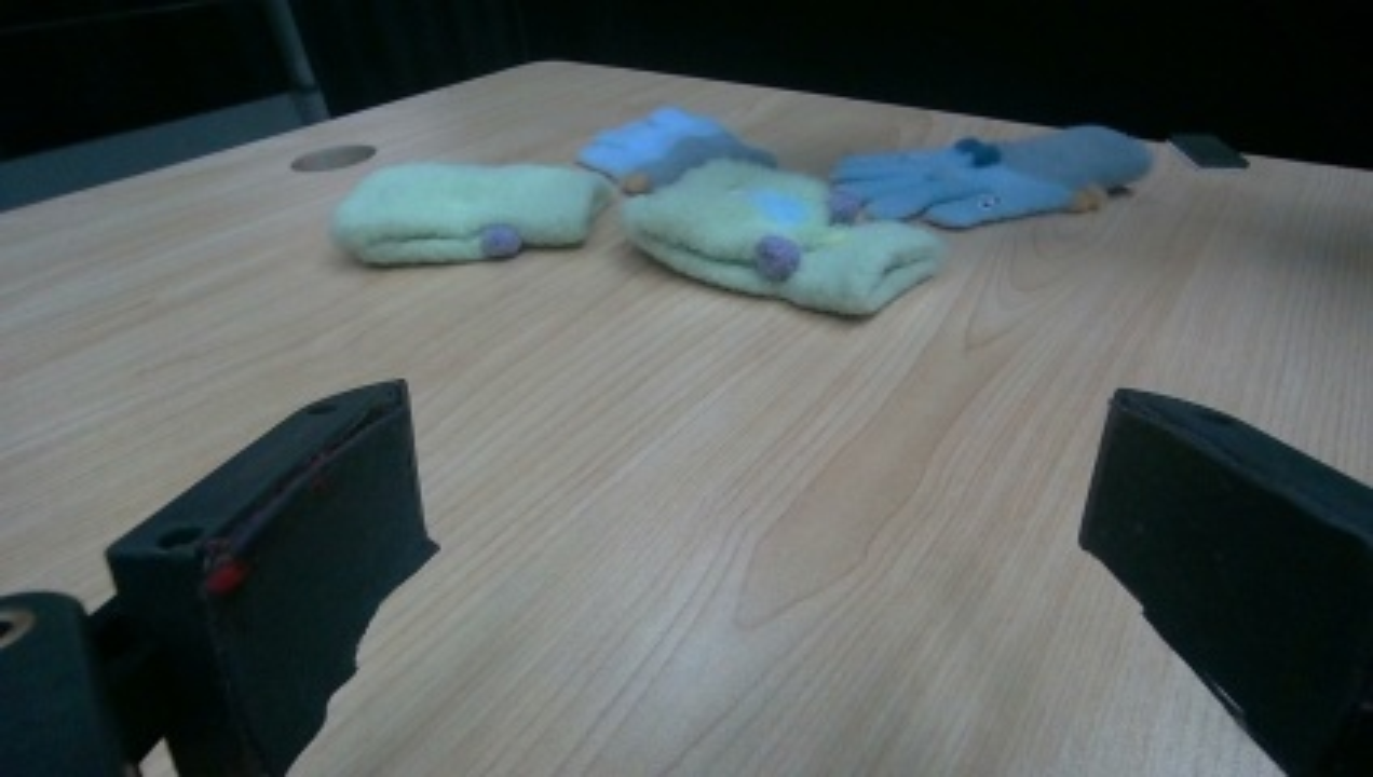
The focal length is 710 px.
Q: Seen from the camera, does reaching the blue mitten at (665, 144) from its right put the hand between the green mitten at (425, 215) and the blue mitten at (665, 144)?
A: no
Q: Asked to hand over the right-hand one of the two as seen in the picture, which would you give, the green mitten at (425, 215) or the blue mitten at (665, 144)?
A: the blue mitten
